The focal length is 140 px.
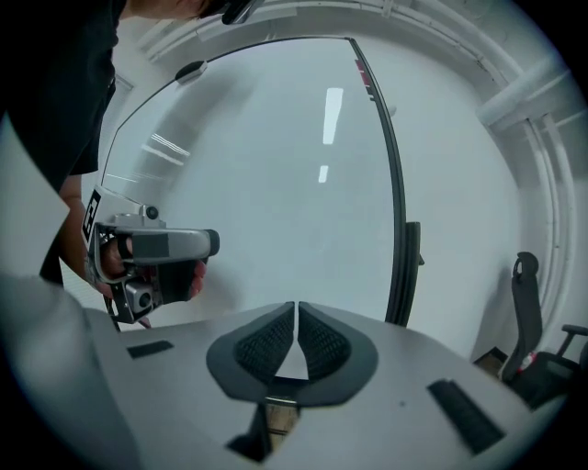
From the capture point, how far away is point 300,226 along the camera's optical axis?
0.214 meters

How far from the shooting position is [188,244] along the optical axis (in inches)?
3.73

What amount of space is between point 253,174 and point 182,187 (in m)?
0.168

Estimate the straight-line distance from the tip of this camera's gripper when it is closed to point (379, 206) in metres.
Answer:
0.191

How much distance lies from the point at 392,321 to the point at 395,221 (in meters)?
0.164

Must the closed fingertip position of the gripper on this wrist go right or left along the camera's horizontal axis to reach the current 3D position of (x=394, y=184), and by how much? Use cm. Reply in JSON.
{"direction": "right", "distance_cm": 16.2}

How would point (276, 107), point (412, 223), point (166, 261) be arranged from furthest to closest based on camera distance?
point (276, 107), point (412, 223), point (166, 261)

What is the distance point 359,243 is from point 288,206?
4.97 inches

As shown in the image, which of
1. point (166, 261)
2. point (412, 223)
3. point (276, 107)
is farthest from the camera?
point (276, 107)

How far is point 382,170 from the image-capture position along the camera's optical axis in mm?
192

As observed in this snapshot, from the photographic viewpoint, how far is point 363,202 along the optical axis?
0.651ft

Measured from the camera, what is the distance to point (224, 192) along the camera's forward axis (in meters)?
0.227

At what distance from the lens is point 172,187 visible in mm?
243

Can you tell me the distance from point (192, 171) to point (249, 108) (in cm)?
17.5

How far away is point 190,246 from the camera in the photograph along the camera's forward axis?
3.76 inches

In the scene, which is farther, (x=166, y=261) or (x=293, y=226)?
(x=293, y=226)

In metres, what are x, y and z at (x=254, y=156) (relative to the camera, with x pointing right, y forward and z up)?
(-0.071, 0.219, 0.137)

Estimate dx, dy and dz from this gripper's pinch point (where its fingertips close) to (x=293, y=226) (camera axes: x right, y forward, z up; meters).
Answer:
(0.006, 0.108, 0.066)

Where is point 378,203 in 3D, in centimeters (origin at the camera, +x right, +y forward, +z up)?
(13.0, 19.4, 4.9)

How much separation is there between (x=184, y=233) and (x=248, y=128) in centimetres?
24.1

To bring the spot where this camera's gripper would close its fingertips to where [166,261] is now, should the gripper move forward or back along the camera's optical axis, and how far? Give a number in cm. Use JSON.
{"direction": "back", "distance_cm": 2.1}

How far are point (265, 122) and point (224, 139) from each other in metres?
0.087

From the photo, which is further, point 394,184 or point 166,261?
point 394,184

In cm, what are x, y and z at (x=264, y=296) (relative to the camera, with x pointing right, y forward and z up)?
(-5.2, 22.4, -10.6)

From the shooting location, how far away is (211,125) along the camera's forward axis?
0.230 m

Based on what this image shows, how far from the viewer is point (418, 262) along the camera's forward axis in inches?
6.63
